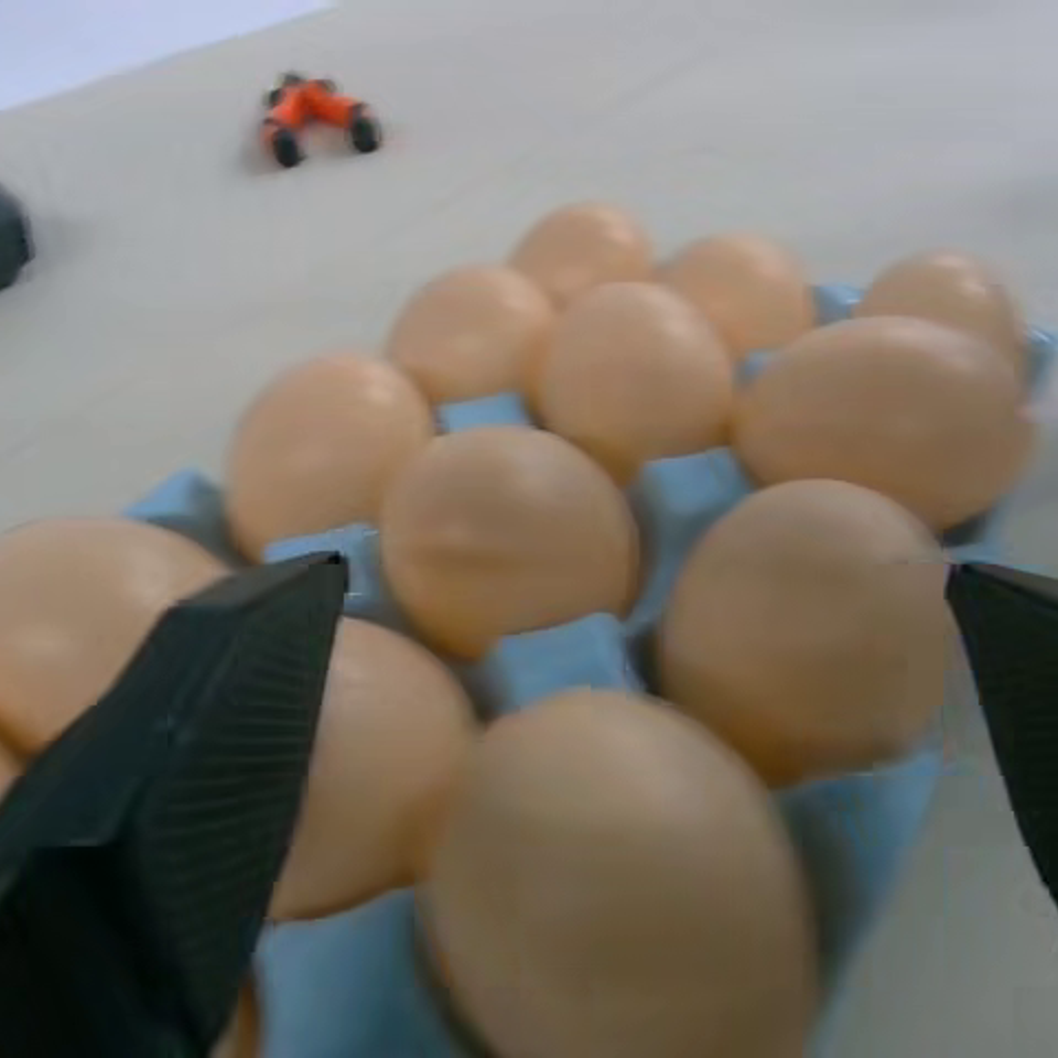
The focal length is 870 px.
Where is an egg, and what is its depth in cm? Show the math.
Pixel: (322, 439)
Edge pixels: (225, 480), (431, 410)
Size in the image = √((431 − 225)² + (480 − 410)²) = 218 px
Physical size ≈ 3.9 cm
Distance from the camera = focal length × physical size ÷ size in the image = 870 × 3.9 ÷ 218 = 15.6 cm
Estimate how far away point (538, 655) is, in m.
0.12
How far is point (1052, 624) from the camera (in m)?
0.08
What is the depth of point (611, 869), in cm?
8.4
